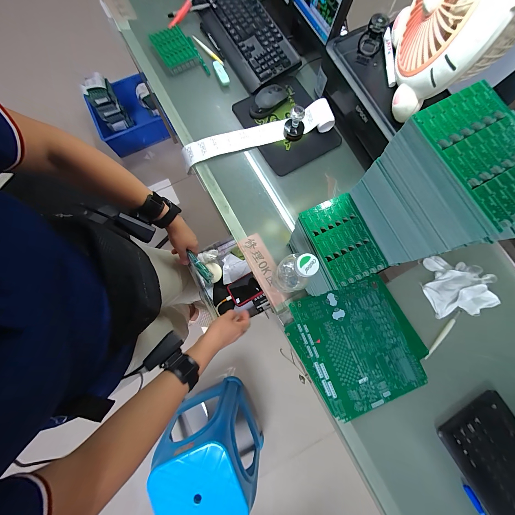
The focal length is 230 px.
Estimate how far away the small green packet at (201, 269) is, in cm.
54.5
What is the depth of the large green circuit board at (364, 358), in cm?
49.7
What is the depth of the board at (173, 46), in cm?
64.2
